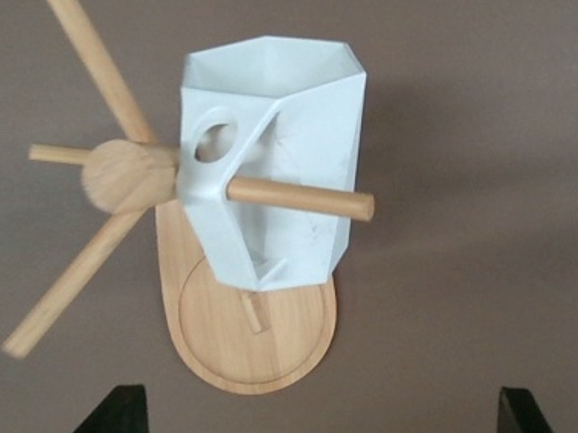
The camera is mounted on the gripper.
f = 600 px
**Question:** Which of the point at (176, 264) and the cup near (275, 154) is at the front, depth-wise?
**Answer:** The closer one is the cup near (275, 154).

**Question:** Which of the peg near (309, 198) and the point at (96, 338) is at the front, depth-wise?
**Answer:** The closer one is the peg near (309, 198).

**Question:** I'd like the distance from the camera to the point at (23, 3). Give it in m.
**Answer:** Roughly 0.483 meters.

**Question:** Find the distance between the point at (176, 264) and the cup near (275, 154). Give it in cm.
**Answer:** 26.7 centimeters

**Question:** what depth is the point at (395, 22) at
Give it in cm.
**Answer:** I'd say 47.1 centimeters.

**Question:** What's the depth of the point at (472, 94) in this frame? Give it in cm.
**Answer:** 47.4 centimeters from the camera.

